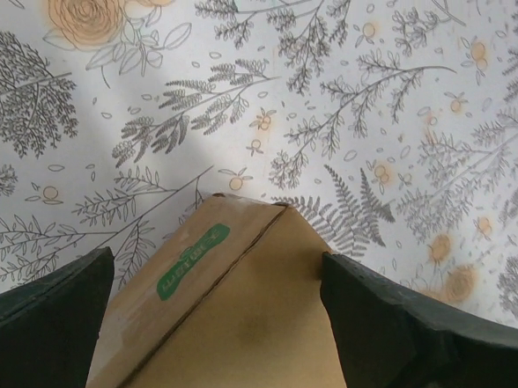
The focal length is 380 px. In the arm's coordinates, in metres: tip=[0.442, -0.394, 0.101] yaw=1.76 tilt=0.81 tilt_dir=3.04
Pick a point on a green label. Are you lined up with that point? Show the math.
Green label: pixel (216, 235)
Going straight down, the gripper lands at: (216, 262)
Error right in the image ~ 0.004 m
Error up in the image ~ 0.008 m
Image right, in the arm's axes = (cos(yaw), sin(yaw)) = (cos(1.76), sin(1.76)) = (-0.188, 0.982)
Image up, in the arm's axes = (-sin(yaw), cos(yaw)) = (-0.982, -0.188)
Move = error right * image right + error up * image up = 0.004 * (-0.188, 0.982) + 0.008 * (-0.982, -0.188) = (-0.009, 0.002) m
New position = tip + move = (0.442, -0.394) + (-0.009, 0.002) = (0.433, -0.392) m
Length of the move = sqrt((-0.009)**2 + 0.002**2) = 0.009 m
Lined up (within 0.02 m)? 0.009 < 0.02, so yes
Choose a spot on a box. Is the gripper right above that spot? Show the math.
Box: pixel (216, 349)
Going straight down, the gripper lands at: (216, 262)
Error right in the image ~ -0.007 m
Error up in the image ~ -0.024 m
Image right, in the arm's axes = (cos(yaw), sin(yaw)) = (cos(1.76), sin(1.76)) = (-0.188, 0.982)
Image up, in the arm's axes = (-sin(yaw), cos(yaw)) = (-0.982, -0.188)
Move = error right * image right + error up * image up = -0.007 * (-0.188, 0.982) + (-0.024) * (-0.982, -0.188) = (0.025, -0.002) m
New position = tip + move = (0.442, -0.394) + (0.025, -0.002) = (0.467, -0.396) m
Length of the move = sqrt(0.025**2 + (-0.002)**2) = 0.025 m
Lined up (within 0.02 m)? 0.025 >= 0.02, so no
